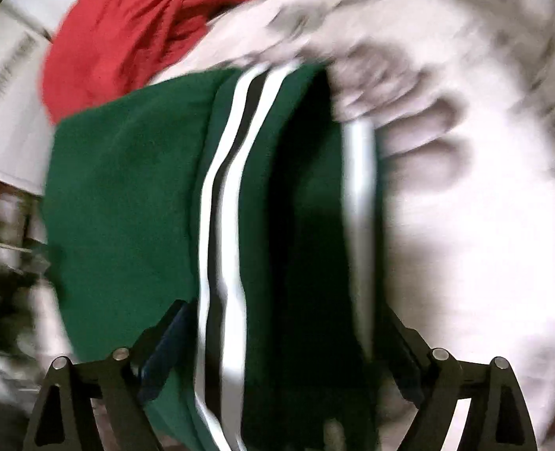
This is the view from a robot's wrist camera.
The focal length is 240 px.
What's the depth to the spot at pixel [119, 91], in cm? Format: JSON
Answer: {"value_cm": 52.8}
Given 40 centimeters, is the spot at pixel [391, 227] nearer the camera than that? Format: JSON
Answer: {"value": true}
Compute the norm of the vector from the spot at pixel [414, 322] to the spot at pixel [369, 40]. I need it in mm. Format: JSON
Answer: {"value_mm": 512}
